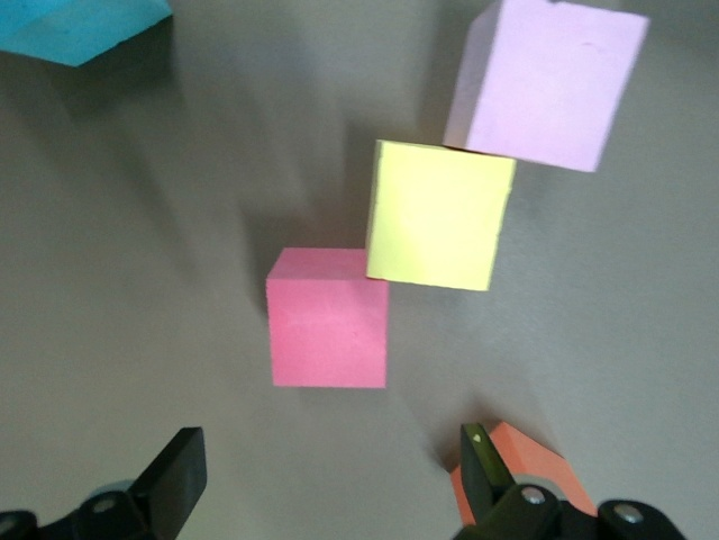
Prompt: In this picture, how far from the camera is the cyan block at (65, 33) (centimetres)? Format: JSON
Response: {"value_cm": 18.5}

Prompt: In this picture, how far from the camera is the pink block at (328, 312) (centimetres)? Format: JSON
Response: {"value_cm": 21.3}

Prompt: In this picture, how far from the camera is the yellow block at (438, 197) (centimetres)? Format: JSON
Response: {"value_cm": 19.6}

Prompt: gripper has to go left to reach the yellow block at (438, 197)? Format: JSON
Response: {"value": false}

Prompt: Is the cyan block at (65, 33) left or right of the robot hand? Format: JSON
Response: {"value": "left"}

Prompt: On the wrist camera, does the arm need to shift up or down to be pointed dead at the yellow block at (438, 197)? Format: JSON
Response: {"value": "up"}

